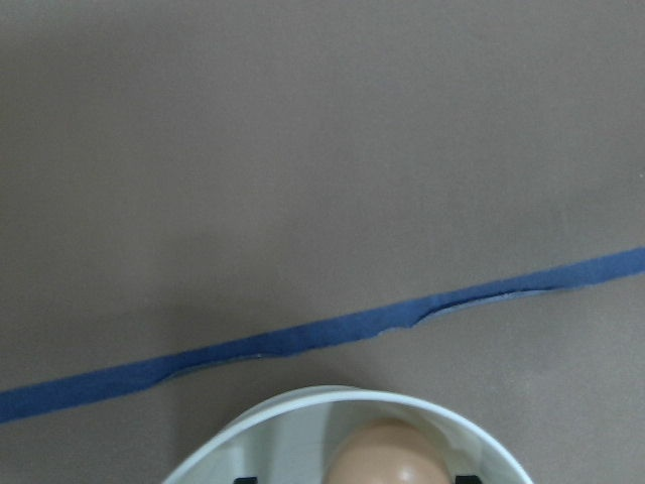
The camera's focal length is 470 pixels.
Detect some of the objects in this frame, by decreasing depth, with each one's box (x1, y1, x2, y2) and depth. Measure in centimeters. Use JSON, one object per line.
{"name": "white bowl", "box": [164, 386, 532, 484], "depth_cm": 15.9}
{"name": "blue tape strip", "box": [0, 247, 645, 422], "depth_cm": 15.5}
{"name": "brown egg", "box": [326, 419, 450, 484], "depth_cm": 14.9}

